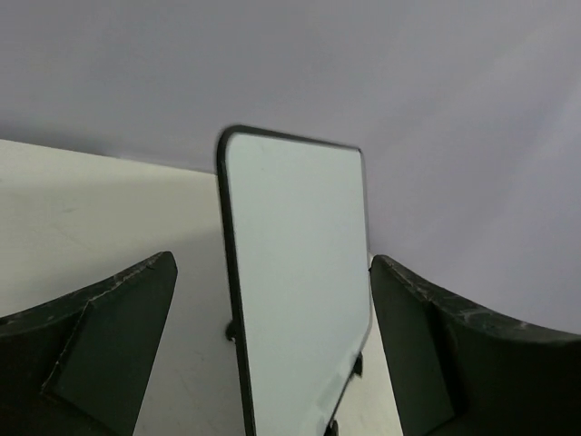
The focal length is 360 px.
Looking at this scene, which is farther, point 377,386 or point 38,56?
point 377,386

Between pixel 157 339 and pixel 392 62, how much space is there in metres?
0.638

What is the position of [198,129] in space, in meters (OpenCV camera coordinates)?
(-0.119, -0.128, 0.495)

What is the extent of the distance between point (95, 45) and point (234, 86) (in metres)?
0.180

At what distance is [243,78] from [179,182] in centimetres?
16.7

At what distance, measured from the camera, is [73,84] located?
0.333m

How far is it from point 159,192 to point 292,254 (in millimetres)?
242

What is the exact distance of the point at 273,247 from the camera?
258 millimetres

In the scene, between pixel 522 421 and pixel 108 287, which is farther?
pixel 108 287

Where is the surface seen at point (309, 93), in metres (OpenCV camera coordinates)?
(0.040, -0.203, 0.565)

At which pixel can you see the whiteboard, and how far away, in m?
(300, 273), 0.307 m

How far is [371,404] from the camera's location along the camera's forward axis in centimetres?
50.9

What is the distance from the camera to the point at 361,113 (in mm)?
726

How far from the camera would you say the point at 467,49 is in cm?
75.2

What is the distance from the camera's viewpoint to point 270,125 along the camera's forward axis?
58.7cm

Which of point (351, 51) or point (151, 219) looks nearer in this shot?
point (151, 219)

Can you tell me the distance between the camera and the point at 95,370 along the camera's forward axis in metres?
0.089

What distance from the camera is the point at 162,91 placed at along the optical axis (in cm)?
40.0
